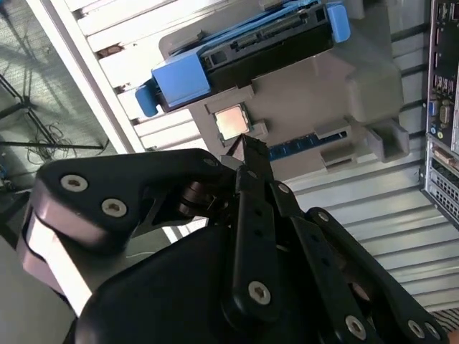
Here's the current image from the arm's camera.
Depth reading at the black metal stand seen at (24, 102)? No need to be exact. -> 1181 millimeters
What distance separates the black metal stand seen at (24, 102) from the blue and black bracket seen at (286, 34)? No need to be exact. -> 1381 millimeters
